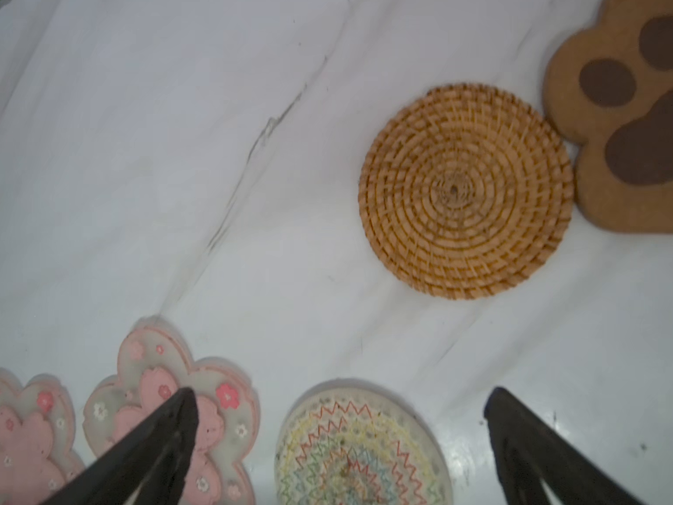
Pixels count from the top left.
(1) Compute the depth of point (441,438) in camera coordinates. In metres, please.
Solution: It's about 0.17 metres away.
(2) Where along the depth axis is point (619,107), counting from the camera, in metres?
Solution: Estimated at 0.13 metres.
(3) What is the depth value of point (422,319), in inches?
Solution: I'd estimate 7 inches.
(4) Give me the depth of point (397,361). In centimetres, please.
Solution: Depth: 18 centimetres.
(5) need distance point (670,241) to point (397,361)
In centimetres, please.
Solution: I'd say 14 centimetres.
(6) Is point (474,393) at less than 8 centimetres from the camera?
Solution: no
